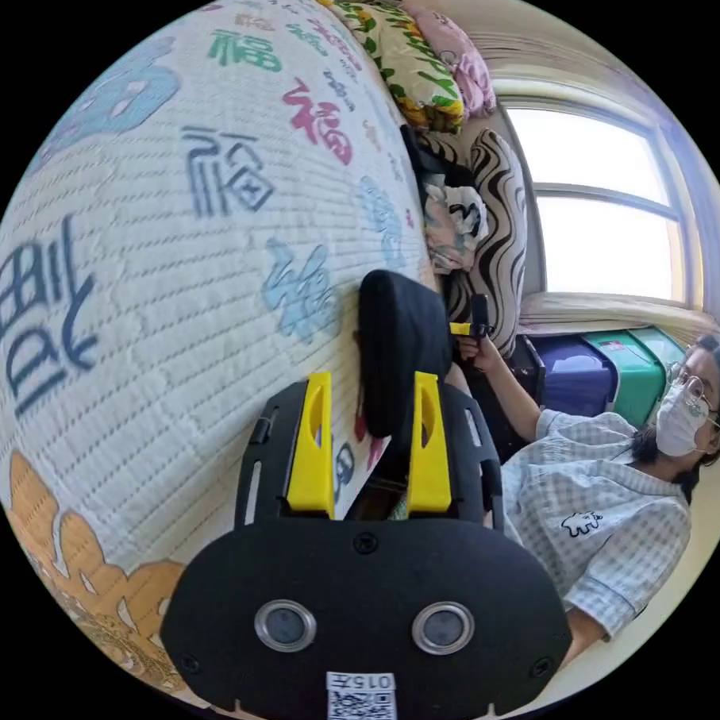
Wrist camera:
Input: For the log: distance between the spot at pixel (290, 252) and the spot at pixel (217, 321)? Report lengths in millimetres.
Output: 91 mm.
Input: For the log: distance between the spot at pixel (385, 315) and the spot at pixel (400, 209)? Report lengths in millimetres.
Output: 354 mm.
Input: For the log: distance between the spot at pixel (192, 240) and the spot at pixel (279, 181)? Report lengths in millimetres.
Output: 105 mm.
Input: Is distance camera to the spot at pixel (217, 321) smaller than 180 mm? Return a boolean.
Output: True
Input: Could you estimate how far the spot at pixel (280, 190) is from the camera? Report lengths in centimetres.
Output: 15.8 cm.
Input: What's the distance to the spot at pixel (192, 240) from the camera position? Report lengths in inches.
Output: 4.0 in.
